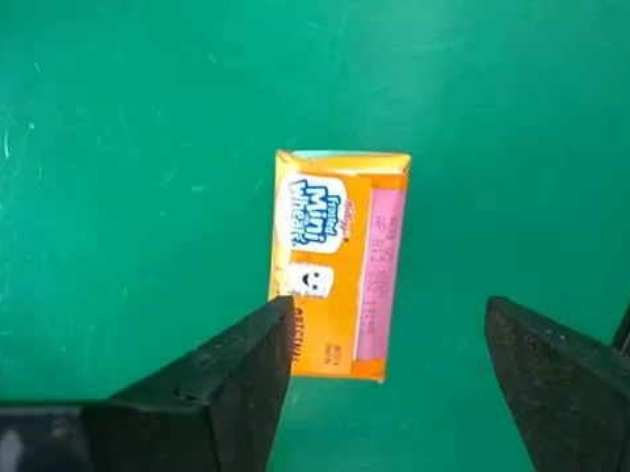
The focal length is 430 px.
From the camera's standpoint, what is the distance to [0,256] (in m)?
0.265

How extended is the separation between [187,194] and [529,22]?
0.218m

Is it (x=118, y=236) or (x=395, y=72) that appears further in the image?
(x=118, y=236)

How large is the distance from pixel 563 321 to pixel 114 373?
0.286 m

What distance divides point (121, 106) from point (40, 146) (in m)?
0.052

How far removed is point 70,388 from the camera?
278 millimetres

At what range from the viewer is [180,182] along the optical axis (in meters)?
0.253

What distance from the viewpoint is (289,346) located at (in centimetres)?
10.0

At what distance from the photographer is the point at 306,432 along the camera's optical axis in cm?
27.7

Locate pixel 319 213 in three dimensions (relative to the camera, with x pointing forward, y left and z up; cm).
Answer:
(12.7, -0.2, 0.7)

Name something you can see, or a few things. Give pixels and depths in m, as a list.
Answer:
- orange cereal box (339, 262): 0.130 m

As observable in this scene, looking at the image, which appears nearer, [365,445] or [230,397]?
[230,397]

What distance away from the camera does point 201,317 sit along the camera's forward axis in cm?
26.6

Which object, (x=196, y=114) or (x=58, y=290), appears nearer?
(x=196, y=114)

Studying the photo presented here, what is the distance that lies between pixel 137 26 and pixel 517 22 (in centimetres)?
21.0

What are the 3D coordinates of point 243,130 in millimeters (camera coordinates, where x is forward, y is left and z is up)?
(246, 40, 60)

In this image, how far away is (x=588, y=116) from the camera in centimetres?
23.5

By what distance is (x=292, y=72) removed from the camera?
240 mm
